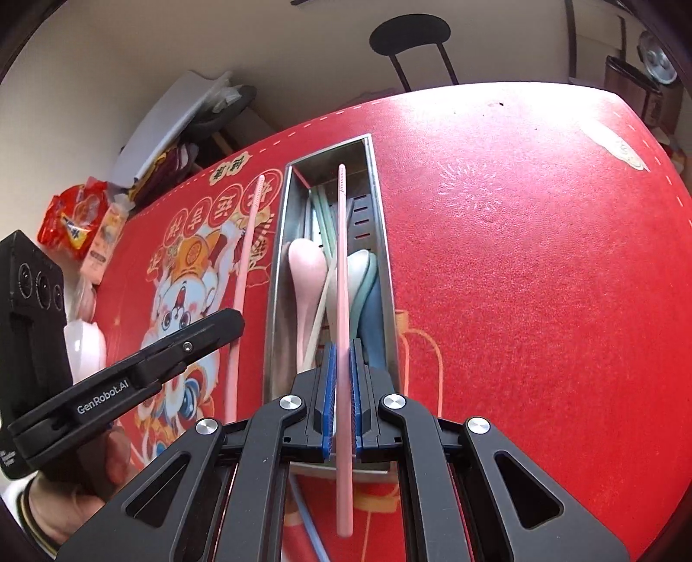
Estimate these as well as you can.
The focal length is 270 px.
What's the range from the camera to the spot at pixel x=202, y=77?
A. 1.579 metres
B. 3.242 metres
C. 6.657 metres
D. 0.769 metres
D
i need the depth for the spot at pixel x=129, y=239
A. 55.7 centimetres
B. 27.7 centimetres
A
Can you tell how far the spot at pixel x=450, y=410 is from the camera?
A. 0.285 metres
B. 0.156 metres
B
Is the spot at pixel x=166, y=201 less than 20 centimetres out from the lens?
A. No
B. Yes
A
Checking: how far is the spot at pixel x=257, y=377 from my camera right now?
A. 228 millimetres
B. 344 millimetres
A
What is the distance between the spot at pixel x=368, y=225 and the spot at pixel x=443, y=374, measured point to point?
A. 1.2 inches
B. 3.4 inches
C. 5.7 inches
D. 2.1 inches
C
